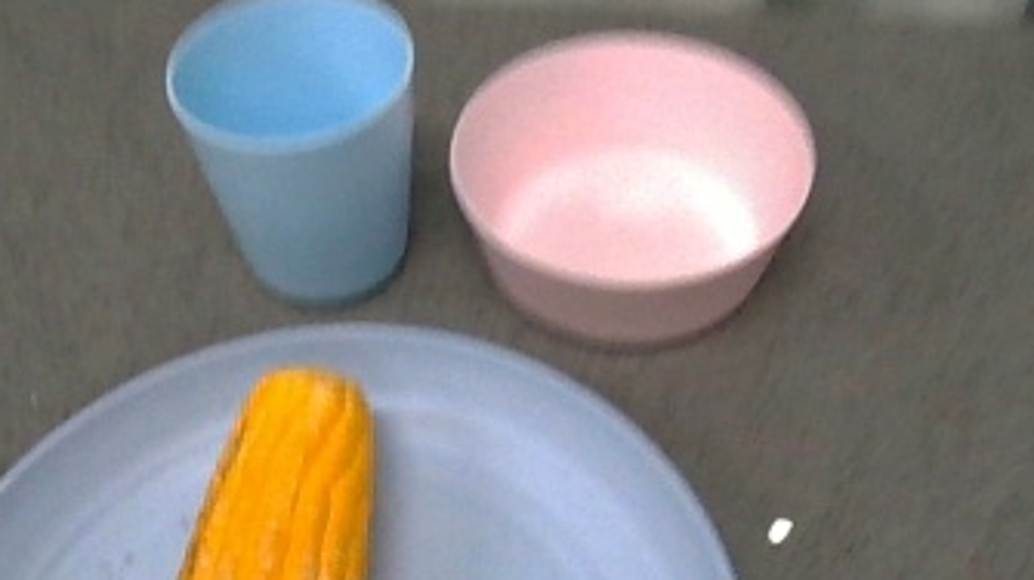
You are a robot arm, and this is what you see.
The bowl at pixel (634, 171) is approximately 0.117 metres in width.
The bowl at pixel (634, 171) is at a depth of 0.459 metres.
